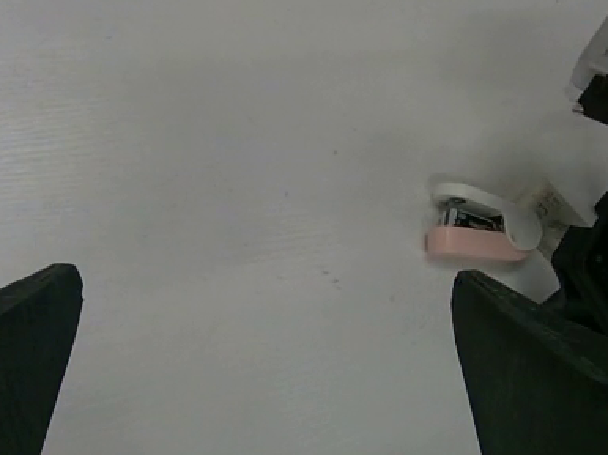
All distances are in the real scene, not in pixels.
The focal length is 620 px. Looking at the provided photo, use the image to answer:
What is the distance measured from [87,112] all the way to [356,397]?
204 mm

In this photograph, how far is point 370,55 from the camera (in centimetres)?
36.8

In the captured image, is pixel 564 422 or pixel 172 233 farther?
pixel 172 233

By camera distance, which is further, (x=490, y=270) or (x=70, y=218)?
(x=490, y=270)

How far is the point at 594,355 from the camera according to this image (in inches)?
3.65

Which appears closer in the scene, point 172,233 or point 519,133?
point 172,233

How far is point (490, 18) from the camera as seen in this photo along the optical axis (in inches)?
15.94

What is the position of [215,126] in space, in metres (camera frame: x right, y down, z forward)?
(-0.048, -0.054, 0.327)

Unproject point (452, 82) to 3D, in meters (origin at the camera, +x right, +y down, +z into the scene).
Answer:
(0.093, -0.091, 0.386)

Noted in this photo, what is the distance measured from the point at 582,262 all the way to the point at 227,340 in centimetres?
17.0

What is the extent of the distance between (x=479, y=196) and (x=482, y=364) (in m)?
0.233

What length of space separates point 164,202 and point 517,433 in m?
0.234

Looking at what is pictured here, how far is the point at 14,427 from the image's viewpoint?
0.115 metres

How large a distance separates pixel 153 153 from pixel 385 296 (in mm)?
148

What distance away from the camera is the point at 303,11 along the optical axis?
0.356 m

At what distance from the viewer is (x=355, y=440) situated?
329 mm

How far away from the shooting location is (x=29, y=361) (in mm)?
121

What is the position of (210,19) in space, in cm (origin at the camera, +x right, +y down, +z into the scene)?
(-5.2, -11.5, 33.5)

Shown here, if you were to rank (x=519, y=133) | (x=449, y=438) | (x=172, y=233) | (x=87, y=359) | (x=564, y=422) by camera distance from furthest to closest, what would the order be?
1. (x=519, y=133)
2. (x=449, y=438)
3. (x=172, y=233)
4. (x=87, y=359)
5. (x=564, y=422)

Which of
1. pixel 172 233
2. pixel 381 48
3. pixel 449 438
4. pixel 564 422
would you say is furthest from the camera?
pixel 381 48

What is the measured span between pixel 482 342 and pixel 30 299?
9.3 cm

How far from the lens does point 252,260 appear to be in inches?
12.73

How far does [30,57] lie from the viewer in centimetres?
29.8
